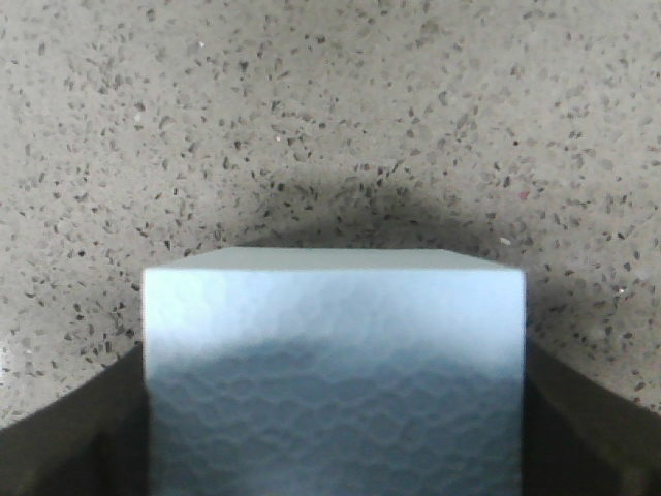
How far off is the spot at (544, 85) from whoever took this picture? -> 5.5 inches.
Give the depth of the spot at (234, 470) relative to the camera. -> 3.1 inches.
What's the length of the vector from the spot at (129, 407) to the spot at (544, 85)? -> 5.0 inches.
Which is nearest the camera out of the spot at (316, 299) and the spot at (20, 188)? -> The spot at (316, 299).
